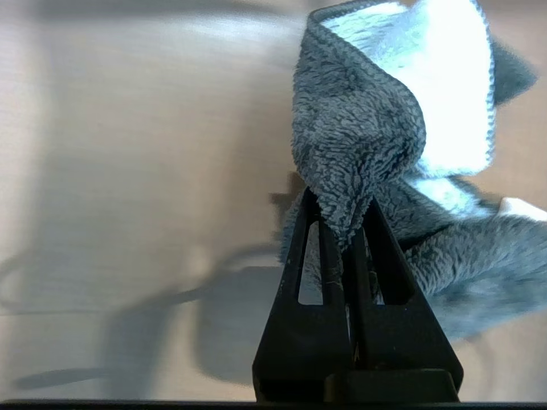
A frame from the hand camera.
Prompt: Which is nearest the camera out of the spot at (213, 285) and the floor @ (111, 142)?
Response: The floor @ (111, 142), by the look of it.

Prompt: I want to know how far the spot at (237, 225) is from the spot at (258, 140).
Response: roughly 4.8 cm

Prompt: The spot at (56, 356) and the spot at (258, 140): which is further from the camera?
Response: That would be the spot at (56, 356).

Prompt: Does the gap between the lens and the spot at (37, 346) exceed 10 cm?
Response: Yes

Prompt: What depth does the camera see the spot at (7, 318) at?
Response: 23.0 cm.

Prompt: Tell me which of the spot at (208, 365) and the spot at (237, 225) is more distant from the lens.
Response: the spot at (208, 365)

